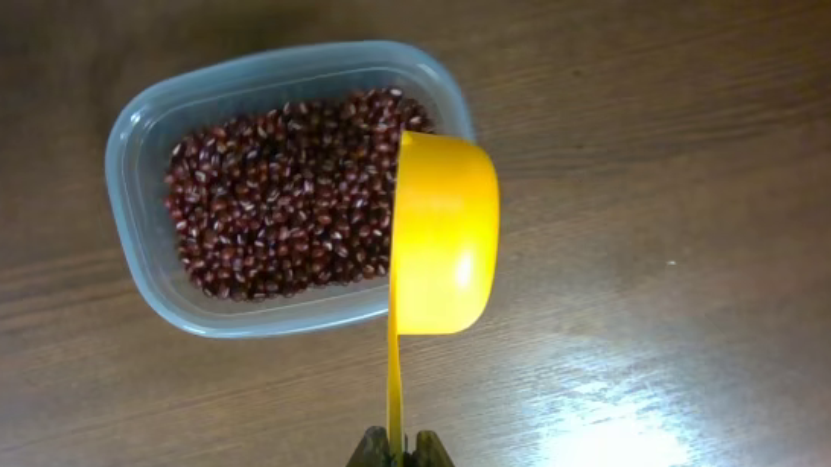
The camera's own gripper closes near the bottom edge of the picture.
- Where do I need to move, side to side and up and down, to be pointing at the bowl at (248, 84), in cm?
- Just 7.0 cm left and 5.7 cm up.
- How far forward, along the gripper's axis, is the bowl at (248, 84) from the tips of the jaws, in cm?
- 15.7 cm from the fingertips.
